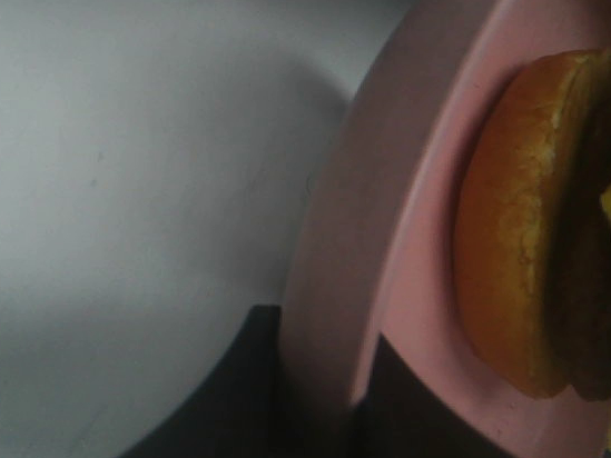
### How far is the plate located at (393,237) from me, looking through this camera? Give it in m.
0.079

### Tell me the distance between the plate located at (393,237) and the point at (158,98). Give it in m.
0.147

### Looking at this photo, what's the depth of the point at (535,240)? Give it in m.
0.135

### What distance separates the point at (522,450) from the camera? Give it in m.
0.194

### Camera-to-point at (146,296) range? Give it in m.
0.216

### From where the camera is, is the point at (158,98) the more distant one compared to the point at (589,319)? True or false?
true

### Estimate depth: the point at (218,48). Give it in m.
0.217

